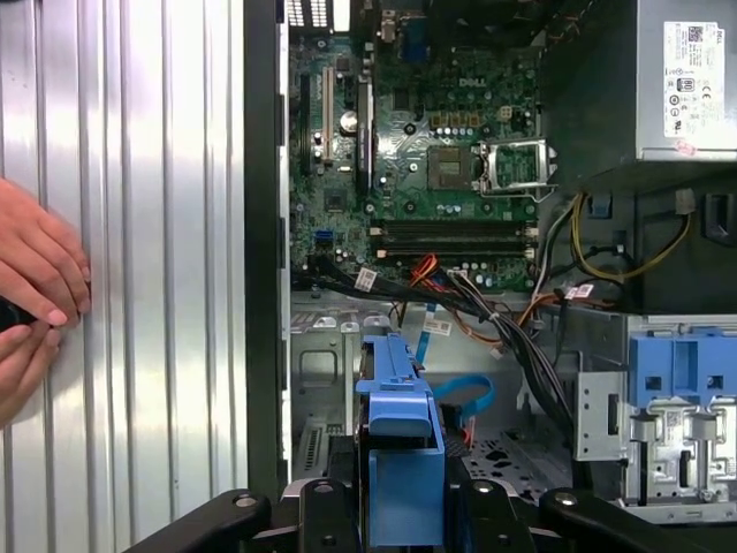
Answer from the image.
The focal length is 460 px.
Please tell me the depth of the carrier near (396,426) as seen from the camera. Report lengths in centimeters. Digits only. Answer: 12.4
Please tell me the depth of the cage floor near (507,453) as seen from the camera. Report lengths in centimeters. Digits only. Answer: 42.9
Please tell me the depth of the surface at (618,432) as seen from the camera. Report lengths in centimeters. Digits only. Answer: 30.7
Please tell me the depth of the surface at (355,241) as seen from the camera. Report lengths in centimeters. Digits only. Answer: 43.8
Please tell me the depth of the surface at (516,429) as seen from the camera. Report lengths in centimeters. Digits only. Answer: 46.9
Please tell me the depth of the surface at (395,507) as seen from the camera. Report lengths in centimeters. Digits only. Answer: 12.4
